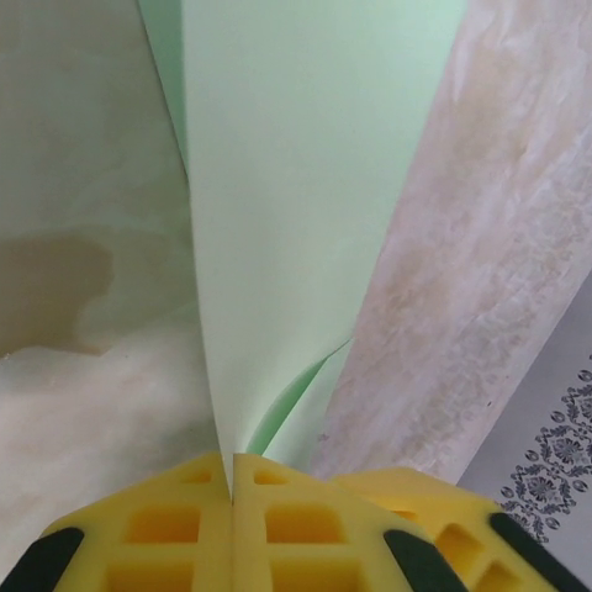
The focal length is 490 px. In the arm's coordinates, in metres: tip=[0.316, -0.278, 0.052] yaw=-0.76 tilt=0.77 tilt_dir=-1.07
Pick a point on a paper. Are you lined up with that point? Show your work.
Paper: pixel (302, 110)
Where the gripper would land if it went straight down: (129, 373)
Offset right in the picture ~ 0.055 m
Offset up in the picture ~ 0.050 m
Picture right, in the arm's axes = (cos(yaw), sin(yaw)) = (cos(-0.76), sin(-0.76)) = (0.725, -0.689)
Picture up, in the arm's axes = (-sin(yaw), cos(yaw)) = (0.689, 0.725)
Move = offset right * picture right + offset up * picture up = 0.055 * (0.725, -0.689) + 0.050 * (0.689, 0.725) = (0.074, -0.002) m
New position = tip + move = (0.316, -0.278) + (0.074, -0.002) = (0.390, -0.280) m
Length of the move = sqrt(0.074**2 + (-0.002)**2) = 0.074 m
Lined up (within 0.02 m)? 0.074 >= 0.02, so no
